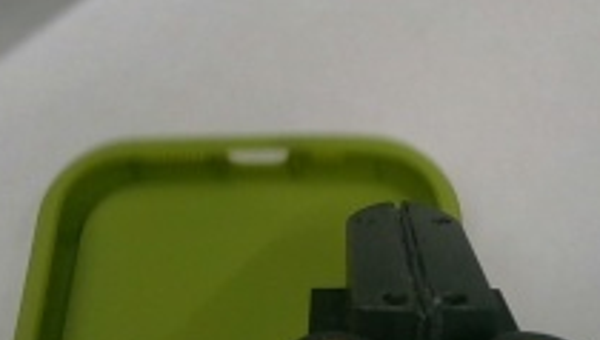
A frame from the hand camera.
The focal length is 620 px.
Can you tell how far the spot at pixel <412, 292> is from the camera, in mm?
Approx. 78 mm.
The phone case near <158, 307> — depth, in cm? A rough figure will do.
Approx. 12 cm.
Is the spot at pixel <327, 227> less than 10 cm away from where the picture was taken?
No.
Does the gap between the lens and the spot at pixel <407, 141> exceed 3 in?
Yes.
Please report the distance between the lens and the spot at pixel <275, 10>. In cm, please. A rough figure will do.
Approx. 15 cm.
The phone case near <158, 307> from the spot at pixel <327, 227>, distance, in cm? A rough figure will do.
Approx. 4 cm.
